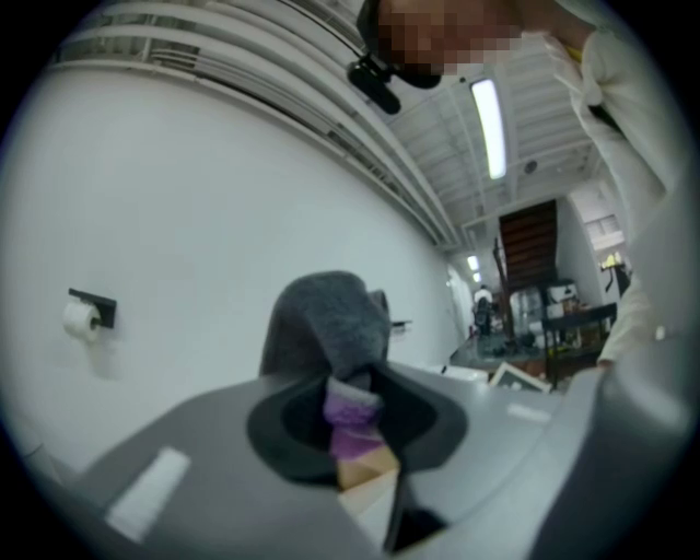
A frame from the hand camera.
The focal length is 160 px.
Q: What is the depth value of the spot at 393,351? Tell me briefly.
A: The depth of the spot at 393,351 is 126.2 centimetres.
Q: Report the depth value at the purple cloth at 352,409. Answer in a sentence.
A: The distance between the camera and the purple cloth at 352,409 comes out to 7.8 centimetres.
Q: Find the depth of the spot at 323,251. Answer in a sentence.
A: From where the picture was taken, the spot at 323,251 is about 97.9 centimetres away.
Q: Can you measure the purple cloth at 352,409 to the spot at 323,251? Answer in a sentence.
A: The straight-line distance between the purple cloth at 352,409 and the spot at 323,251 is 94.9 centimetres.
